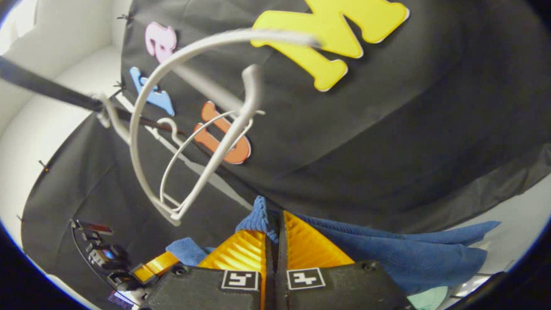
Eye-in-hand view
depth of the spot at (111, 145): 0.900 m
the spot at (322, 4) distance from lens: 0.339 m
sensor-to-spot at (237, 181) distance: 1.083 m
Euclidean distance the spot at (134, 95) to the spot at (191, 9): 0.799 m
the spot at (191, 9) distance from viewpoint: 0.480 m
